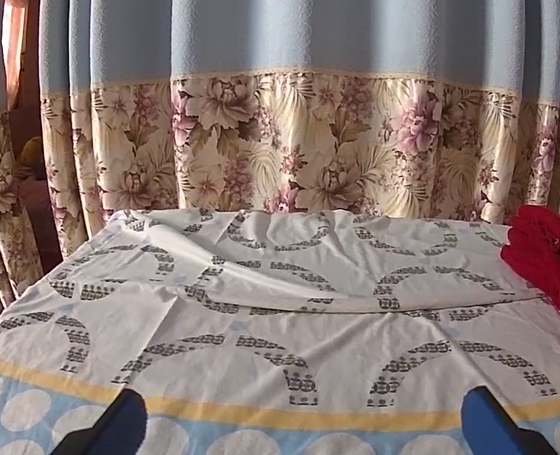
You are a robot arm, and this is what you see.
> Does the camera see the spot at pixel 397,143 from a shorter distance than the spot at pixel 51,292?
no
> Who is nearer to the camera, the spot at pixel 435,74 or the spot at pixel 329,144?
the spot at pixel 435,74
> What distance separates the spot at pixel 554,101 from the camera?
63.0 cm
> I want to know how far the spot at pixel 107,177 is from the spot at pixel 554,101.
98.2 cm
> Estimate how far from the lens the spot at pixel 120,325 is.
34.9 cm
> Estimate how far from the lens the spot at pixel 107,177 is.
80.3 cm
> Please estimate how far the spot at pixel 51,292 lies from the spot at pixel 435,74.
73.4 cm
